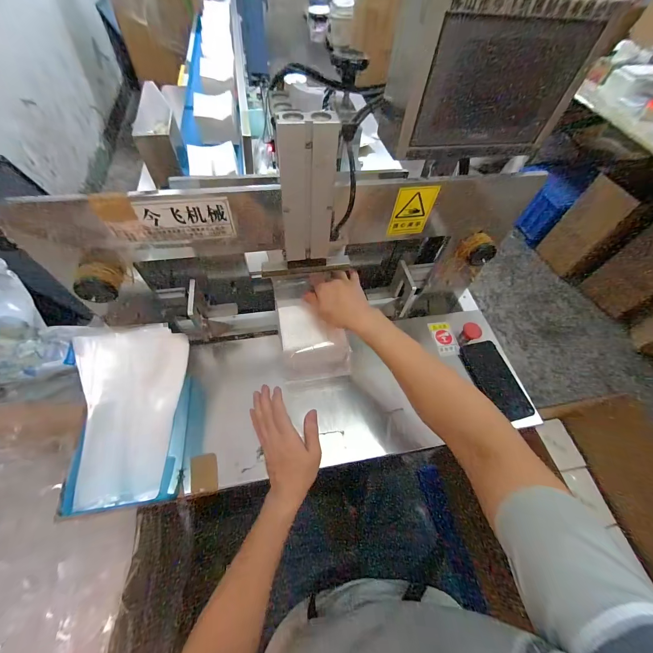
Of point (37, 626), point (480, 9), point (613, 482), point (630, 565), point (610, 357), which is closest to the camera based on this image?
point (630, 565)

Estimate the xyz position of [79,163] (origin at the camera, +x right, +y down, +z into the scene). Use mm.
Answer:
(-1592, -1051, 1843)

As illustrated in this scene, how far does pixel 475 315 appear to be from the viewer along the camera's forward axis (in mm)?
649

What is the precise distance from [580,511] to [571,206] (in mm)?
1971

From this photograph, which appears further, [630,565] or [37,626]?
[37,626]

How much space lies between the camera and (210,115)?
34.09 inches

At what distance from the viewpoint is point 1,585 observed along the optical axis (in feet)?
1.871

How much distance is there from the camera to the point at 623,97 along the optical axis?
140.3 centimetres

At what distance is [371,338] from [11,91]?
2.181 meters

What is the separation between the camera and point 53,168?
5.076 ft

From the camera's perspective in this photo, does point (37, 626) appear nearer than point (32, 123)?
Yes

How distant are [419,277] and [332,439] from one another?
14.25 inches

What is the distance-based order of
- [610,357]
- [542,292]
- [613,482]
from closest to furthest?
[613,482] → [610,357] → [542,292]

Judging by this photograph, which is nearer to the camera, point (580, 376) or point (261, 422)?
point (261, 422)

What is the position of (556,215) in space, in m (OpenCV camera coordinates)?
(1.391, -0.673, 1.730)

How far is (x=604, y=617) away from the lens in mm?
210

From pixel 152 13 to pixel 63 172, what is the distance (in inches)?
48.18

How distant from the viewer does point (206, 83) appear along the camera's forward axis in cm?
101.6

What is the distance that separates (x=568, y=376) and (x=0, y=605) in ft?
6.528

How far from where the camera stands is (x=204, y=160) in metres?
0.711

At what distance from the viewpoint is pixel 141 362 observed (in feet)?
1.465

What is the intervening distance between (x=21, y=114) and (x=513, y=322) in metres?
2.752

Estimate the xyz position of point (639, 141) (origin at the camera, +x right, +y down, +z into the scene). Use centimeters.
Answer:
(153.0, -90.5, 139.6)
